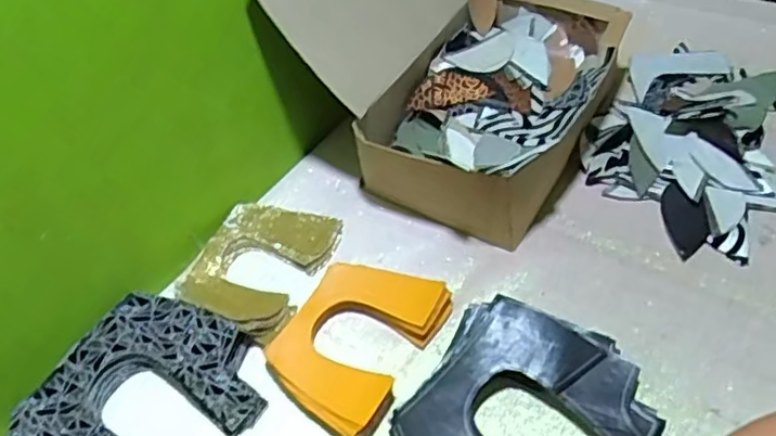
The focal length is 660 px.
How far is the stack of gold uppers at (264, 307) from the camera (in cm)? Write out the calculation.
Edge pixels: (333, 217), (251, 338)
Real size ≈ 15.7 cm
Size in the image = √((333 - 251)² + (338 - 217)²) = 146 px
Distance from the camera = focal length × real size / size in the image = 660 × 15.7 / 146 = 71.0 cm
